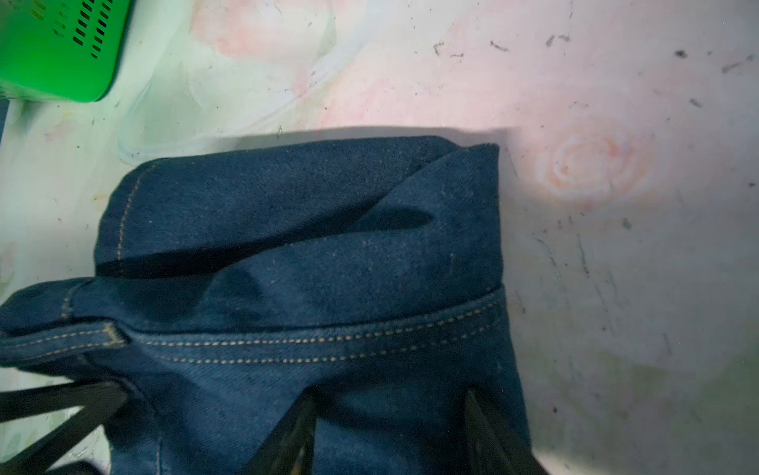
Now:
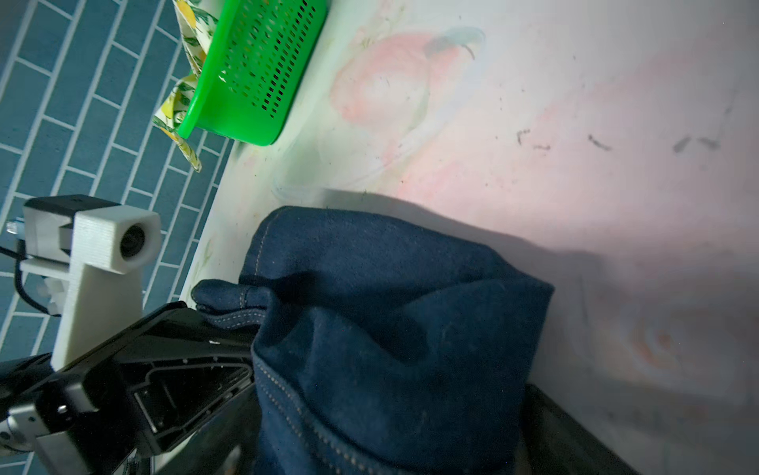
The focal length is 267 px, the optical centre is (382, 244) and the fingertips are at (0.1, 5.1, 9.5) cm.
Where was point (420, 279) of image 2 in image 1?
[370, 188]
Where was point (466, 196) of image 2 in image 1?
[400, 107]
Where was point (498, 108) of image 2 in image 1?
[411, 26]
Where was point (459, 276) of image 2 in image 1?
[410, 170]
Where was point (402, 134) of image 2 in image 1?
[312, 61]
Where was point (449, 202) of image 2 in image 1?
[385, 116]
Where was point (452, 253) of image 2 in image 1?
[402, 149]
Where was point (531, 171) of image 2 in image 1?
[453, 75]
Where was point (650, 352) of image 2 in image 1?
[558, 180]
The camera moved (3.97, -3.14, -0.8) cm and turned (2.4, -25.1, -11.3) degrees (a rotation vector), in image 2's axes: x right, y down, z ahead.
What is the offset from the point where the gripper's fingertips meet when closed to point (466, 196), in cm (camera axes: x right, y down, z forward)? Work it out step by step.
Same point in image 1: (400, 107)
Lens distortion: small
With the camera's turn undone = (400, 107) rotated by (-2.4, 25.1, 11.3) degrees = (559, 120)
Parallax in x = 559 − 466 = 93 px
Pixels from centre = 559 − 382 = 177 px
Depth = (focal length × move right − pixels from centre × move ahead) ÷ parallax = (267 × 3.97 − 177 × (-0.8)) ÷ 93 = (1059.99 − (-141.6)) ÷ 93 = 1201.59 ÷ 93 = 12.9 cm
Right of the camera = (x − centre x) × depth ÷ focal length = (466 − 382) × 12.9 ÷ 267 = 4.1 cm
Down from the camera = (y − centre y) × depth ÷ focal length = (196 − 244) × 12.9 ÷ 267 = -2.3 cm
From the fingertips = (right, down, depth) − fingertips = (4.1, -2.3, 12.9) − (0.1, 5.1, 9.5) = (4.0, -7.4, 3.4) cm
Between the fingers? no
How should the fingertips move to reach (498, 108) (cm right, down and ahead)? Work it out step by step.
Same point in image 1: (411, 26)
Lens distortion: small
With the camera's turn undone = (411, 26) rotated by (-2.4, 25.1, 11.3) degrees = (593, 27)
Parallax in x = 593 − 498 = 95 px
Pixels from centre = 593 − 382 = 211 px
Depth = (focal length × move right − pixels from centre × move ahead) ÷ parallax = (267 × 3.97 − 211 × (-0.8)) ÷ 95 = (1059.99 − (-168.8)) ÷ 95 = 1228.79 ÷ 95 = 12.9 cm
Right of the camera ≈ 5.6 cm
Down from the camera ≈ -6.1 cm
From the fingertips = (right, down, depth) − fingertips = (5.6, -6.1, 12.9) − (0.1, 5.1, 9.5) = (5.5, -11.2, 3.4) cm
Between the fingers? no
